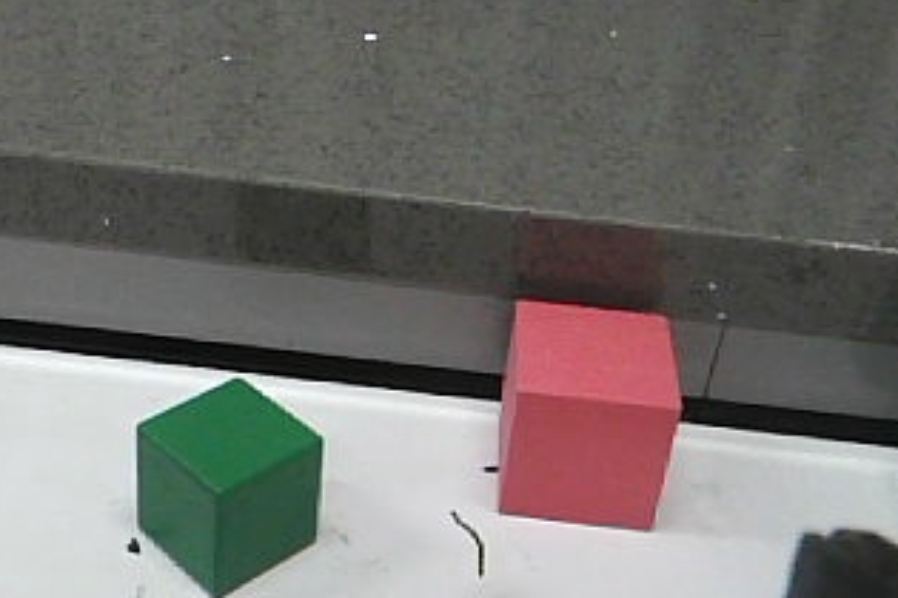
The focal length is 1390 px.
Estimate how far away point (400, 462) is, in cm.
56.0
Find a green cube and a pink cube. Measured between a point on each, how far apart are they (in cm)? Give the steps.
Green cube: pixel (229, 468), depth ~ 47.6 cm
Pink cube: pixel (591, 405), depth ~ 50.4 cm
Offset across the image ~ 13.0 cm
Depth offset = 50.4 - 47.6 = 2.8 cm
Total distance = sqrt(offset across the image**2 + depth offset**2) = sqrt(13.0**2 + 2.8**2) = 13.3 cm
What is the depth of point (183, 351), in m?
0.609
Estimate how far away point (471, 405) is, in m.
0.594
